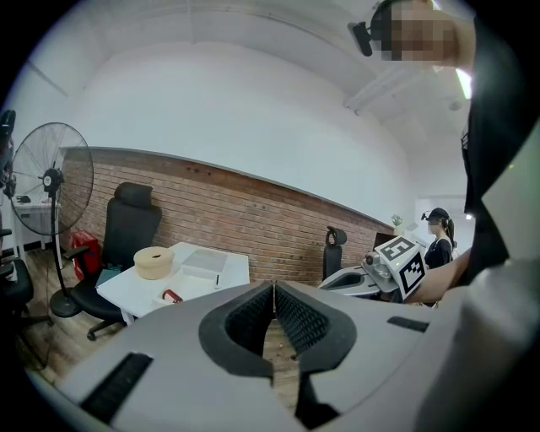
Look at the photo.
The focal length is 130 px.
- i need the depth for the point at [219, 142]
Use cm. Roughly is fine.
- 89 centimetres
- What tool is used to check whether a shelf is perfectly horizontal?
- A spirit level.
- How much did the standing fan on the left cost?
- The photo can't show what the fan cost.
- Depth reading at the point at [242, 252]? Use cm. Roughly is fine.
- 111 centimetres
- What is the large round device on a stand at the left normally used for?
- It's a fan, normally used to blow air and keep people cool.
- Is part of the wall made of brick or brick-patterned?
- Yes, the lower part is.
